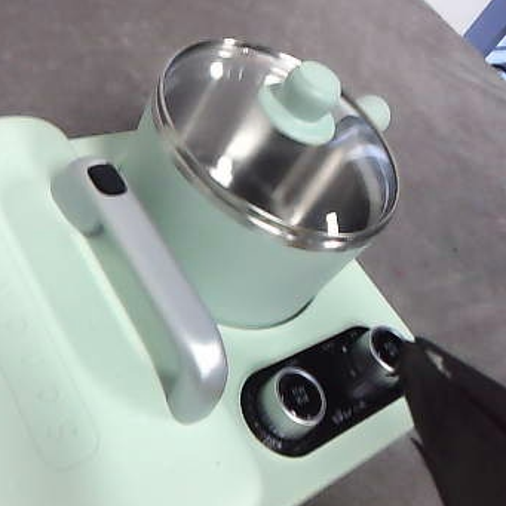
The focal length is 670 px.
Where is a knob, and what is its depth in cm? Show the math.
Pixel: (291, 401)
Edges: (266, 424), (317, 381)
Span in the image = sqrt((317 - 266)^2 + (424 - 381)^2) = 67 px
True span ≈ 3.8 cm
Depth = focal length * true span / span in the image = 670 * 3.8 / 67 = 38.0 cm
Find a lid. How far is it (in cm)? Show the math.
Pixel: (258, 126)
Edges: (159, 83), (395, 198)
Span in the image = sqrt((395 - 159)^2 + (198 - 83)^2) = 263 px
True span ≈ 15.5 cm
Depth = focal length * true span / span in the image = 670 * 15.5 / 263 = 39.5 cm
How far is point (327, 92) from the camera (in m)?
0.361
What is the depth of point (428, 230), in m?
0.648
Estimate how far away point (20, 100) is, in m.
0.537
